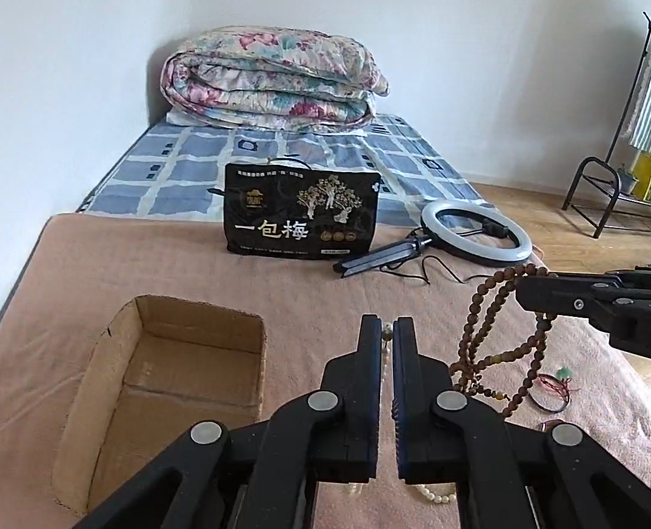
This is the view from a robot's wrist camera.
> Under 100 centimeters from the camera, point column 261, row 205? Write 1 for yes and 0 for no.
1
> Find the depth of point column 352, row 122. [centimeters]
Roughly 120.0 centimeters
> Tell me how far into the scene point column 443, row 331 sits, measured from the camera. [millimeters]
Roughly 515 millimeters
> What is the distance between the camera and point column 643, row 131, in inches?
Roughly 54.7 inches
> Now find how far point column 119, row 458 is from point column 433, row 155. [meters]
Roughly 1.249 meters
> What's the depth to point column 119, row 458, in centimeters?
Roughly 29.1 centimeters
